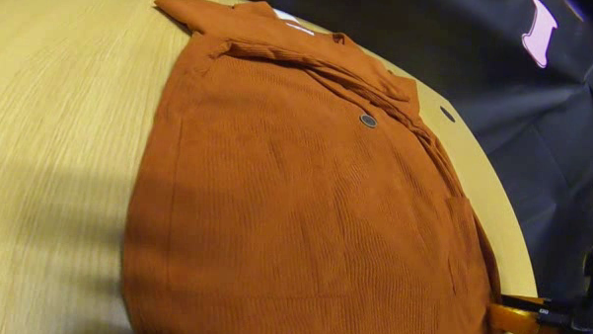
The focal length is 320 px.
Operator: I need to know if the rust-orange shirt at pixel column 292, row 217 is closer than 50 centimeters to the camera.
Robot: Yes.
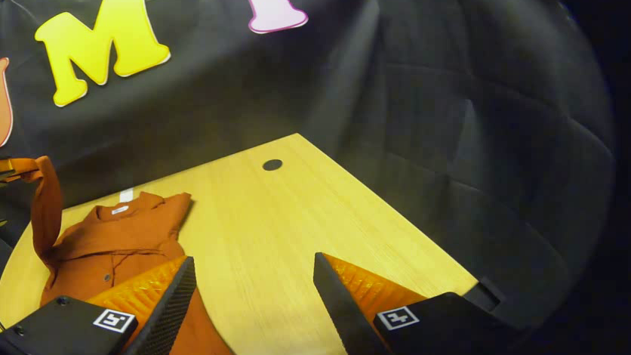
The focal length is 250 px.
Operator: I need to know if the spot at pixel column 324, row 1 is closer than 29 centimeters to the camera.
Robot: No.
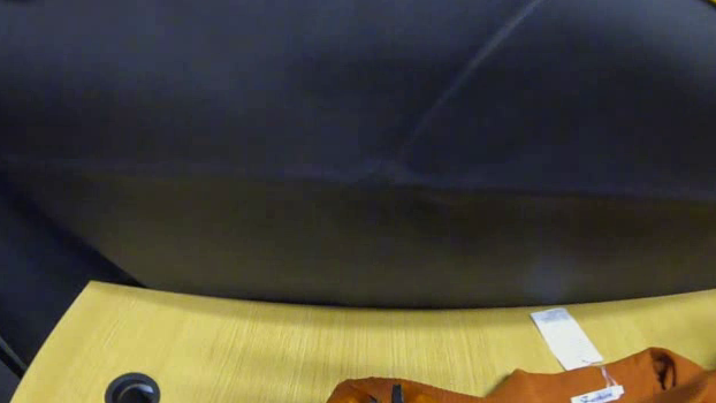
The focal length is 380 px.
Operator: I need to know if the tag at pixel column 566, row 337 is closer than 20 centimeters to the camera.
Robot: No.
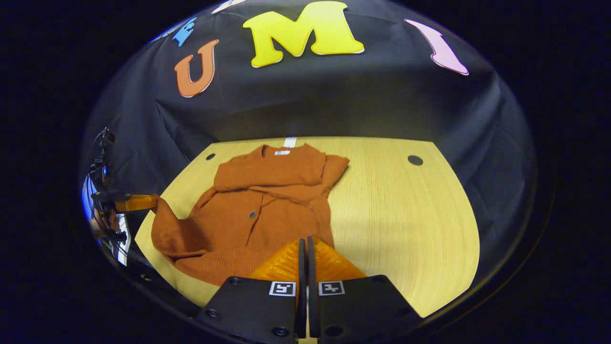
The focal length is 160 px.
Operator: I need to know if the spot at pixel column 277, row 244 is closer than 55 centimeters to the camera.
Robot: Yes.
